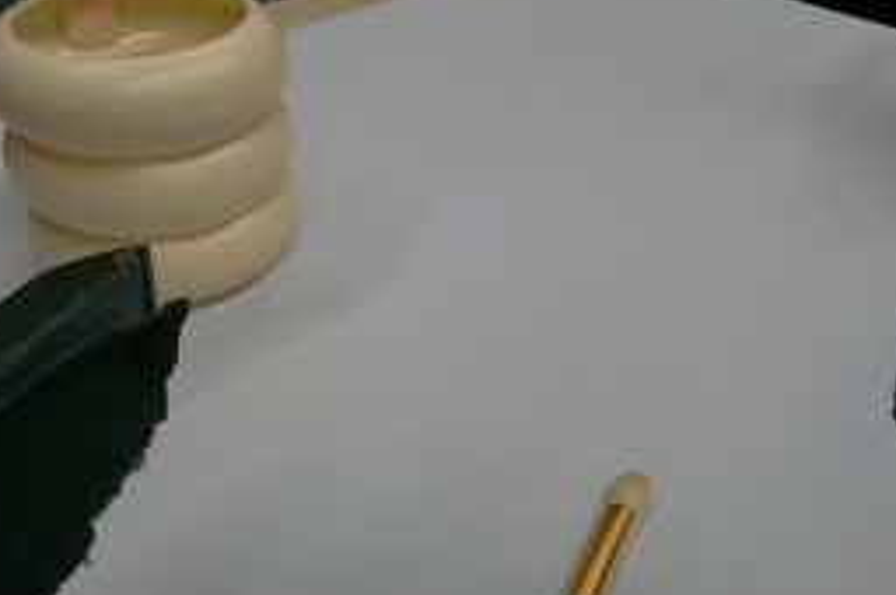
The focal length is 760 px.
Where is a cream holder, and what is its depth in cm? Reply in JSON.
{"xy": [131, 61], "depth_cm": 23.7}
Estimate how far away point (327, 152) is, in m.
0.389
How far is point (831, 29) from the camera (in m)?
0.581
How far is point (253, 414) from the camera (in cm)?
25.1
